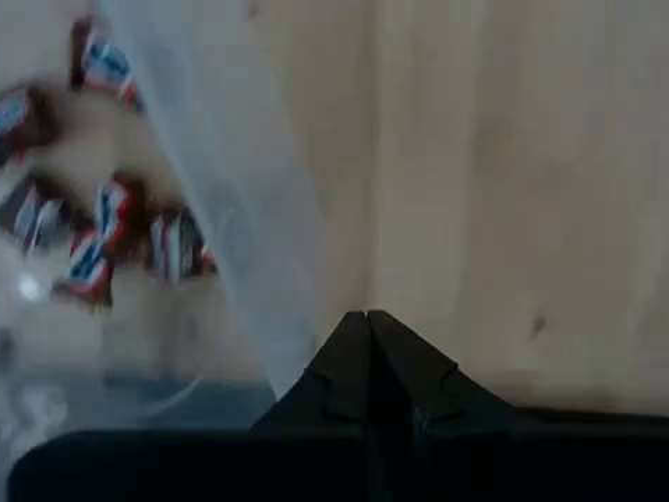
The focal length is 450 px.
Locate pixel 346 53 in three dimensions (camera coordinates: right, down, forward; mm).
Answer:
(5, -90, 207)

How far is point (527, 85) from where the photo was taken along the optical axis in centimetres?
20.4

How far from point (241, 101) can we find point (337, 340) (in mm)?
168

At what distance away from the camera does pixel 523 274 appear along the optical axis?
0.236 metres

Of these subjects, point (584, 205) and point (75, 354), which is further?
point (75, 354)

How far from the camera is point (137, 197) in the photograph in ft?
0.801

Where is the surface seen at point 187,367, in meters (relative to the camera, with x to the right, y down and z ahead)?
(-0.094, 0.074, 0.284)

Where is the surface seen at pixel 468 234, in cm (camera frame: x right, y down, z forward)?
(6.8, -0.8, 23.2)

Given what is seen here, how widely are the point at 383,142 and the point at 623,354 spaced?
17.3cm

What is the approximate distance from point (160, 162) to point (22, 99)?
76 mm

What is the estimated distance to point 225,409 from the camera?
10.93 inches

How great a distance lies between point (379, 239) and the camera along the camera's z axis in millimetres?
238

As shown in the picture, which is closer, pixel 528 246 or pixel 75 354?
pixel 528 246

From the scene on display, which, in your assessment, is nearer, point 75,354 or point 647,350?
point 647,350

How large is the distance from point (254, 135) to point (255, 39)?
0.145 ft

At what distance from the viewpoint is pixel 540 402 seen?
26.3 centimetres

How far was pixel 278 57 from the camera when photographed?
21.1 cm

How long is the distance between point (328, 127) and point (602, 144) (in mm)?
127

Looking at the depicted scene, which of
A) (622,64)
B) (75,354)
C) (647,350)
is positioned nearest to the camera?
(622,64)

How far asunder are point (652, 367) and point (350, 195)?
0.188 m

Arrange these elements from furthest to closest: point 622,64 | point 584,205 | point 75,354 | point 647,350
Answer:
1. point 75,354
2. point 647,350
3. point 584,205
4. point 622,64

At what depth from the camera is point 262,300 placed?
0.260 metres

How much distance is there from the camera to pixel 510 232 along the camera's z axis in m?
0.229
